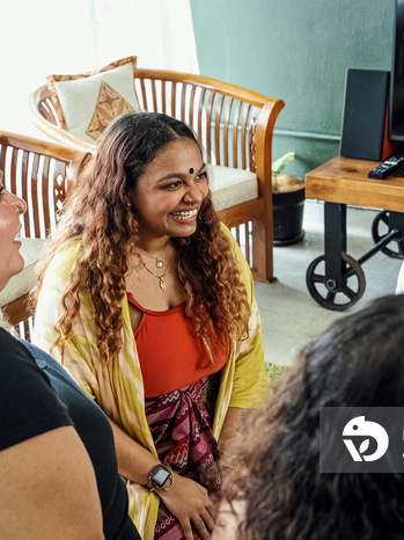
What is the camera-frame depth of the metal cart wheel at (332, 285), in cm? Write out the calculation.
Opposite edges: (305, 281), (366, 281)
Physical size across the view ~ 25.1 cm
Apparent size = 366 - 305 = 61 px
Focal length ~ 750 px
Distance = focal length * physical size / apparent size = 750 * 25.1 / 61 = 308.6 cm
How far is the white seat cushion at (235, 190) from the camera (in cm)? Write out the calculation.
Opposite edges: (209, 187), (258, 187)
Physical size across the view ~ 19.9 cm
Apparent size = 258 - 209 = 49 px
Distance = focal length * physical size / apparent size = 750 * 19.9 / 49 = 304.6 cm
